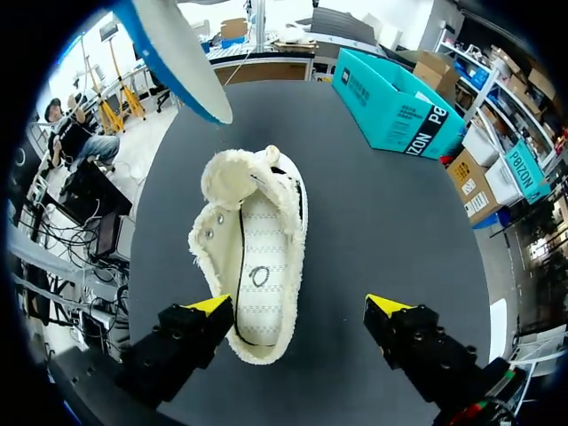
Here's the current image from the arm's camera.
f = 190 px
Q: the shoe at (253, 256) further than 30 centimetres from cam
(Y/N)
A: N.
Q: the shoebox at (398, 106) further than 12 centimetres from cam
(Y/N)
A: Y.
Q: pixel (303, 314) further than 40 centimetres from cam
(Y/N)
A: N.
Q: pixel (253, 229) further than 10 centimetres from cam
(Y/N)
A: Y.
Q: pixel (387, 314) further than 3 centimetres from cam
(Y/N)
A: Y.
